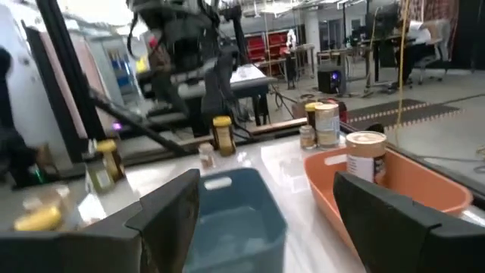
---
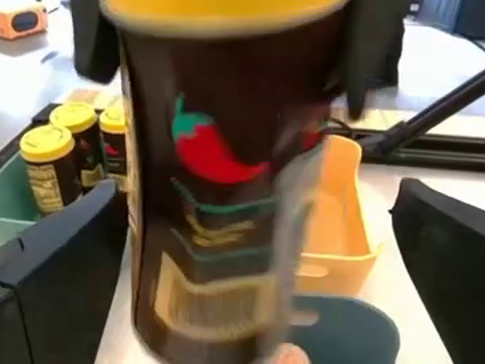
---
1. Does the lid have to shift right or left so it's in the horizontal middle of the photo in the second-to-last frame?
Right
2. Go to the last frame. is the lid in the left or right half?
Left
